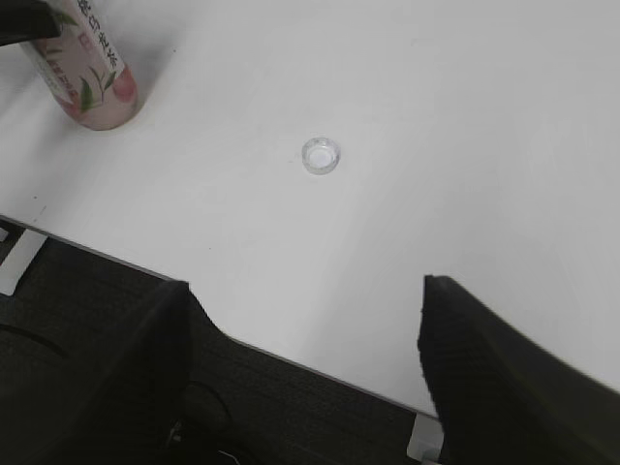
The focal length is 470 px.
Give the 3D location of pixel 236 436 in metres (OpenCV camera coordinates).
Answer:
(-0.161, 0.472, 1.020)

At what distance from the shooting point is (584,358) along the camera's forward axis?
325mm

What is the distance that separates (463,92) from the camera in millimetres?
425

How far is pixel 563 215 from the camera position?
0.371 m

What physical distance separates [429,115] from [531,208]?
0.114 m

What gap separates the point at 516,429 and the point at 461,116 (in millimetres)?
374

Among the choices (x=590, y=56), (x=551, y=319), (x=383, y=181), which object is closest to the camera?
(x=551, y=319)

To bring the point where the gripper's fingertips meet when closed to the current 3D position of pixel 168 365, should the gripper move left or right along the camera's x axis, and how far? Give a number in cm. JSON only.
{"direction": "left", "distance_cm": 2.9}

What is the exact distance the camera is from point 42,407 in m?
0.068

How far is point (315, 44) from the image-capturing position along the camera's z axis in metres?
0.453

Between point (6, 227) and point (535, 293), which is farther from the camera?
point (6, 227)

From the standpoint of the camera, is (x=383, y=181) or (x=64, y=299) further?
(x=64, y=299)

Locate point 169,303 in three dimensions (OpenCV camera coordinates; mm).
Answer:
(-31, 19, 102)

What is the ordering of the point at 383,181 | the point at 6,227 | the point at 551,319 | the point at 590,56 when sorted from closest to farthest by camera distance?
the point at 551,319, the point at 383,181, the point at 590,56, the point at 6,227

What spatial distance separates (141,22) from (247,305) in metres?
0.306

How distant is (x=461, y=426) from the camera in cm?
9.6

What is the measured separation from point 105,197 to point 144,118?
80 mm

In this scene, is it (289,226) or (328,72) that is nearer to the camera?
(289,226)

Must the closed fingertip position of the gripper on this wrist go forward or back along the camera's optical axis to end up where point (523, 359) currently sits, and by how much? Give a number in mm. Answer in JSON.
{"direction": "back", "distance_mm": 40}

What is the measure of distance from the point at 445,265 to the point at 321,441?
0.798 meters

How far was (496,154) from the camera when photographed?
39.6cm

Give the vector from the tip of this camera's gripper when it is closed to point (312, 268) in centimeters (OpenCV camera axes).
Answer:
(0.1, 1.5, 23.5)

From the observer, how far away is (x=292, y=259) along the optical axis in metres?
0.360

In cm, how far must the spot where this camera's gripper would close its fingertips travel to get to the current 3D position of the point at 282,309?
22.8

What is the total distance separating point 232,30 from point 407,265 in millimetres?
284

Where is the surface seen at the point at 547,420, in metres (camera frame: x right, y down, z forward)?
(0.031, 0.027, 0.064)

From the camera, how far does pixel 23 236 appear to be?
1.199 metres
